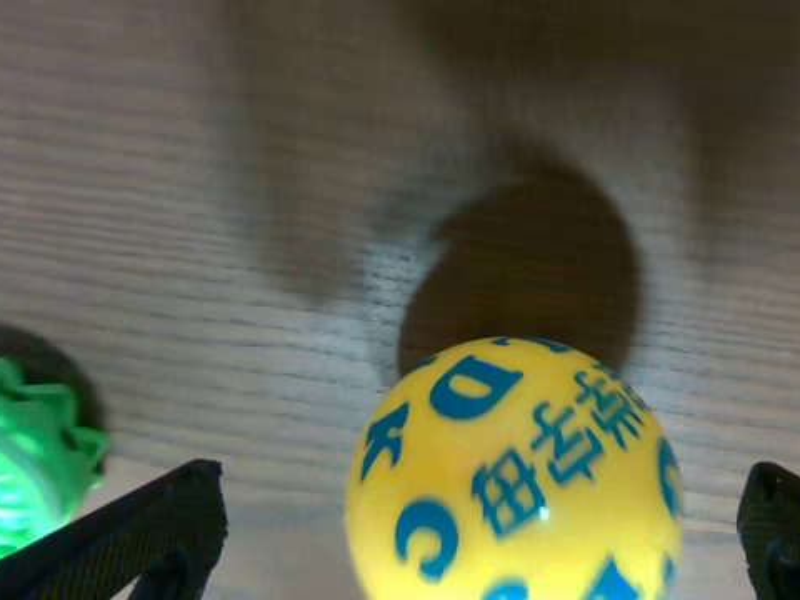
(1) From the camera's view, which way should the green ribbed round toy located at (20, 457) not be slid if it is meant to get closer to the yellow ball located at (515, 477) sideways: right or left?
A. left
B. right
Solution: A. left
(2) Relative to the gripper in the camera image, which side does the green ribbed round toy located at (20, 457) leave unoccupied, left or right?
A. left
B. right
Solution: B. right
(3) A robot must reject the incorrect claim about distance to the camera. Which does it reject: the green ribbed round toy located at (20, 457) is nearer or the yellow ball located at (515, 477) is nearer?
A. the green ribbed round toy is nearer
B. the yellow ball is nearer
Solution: A. the green ribbed round toy is nearer
